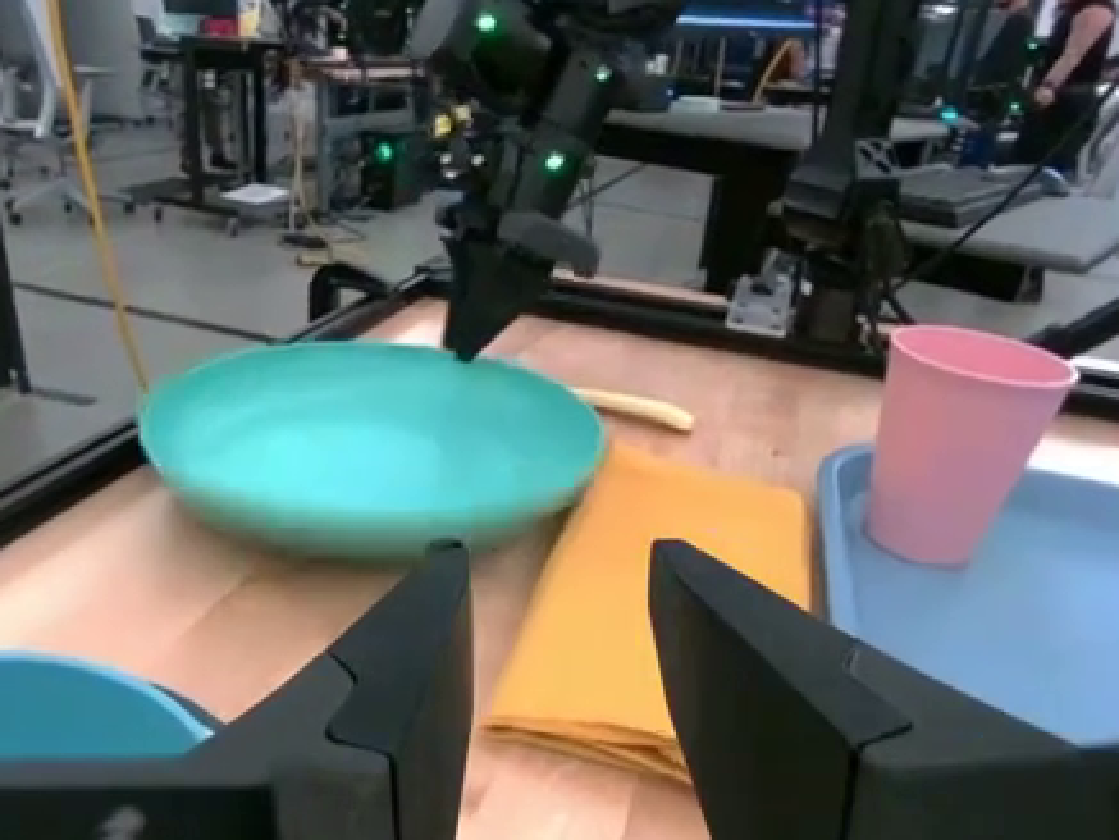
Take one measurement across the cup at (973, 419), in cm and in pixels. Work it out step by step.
Physical span ≈ 12.1 cm
Opposite edges: (947, 565), (989, 333)
Span in the image = √((989 − 947)² + (565 − 333)²) = 236 px
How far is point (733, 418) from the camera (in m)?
0.586
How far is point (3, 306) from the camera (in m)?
2.319
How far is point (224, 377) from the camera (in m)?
0.502
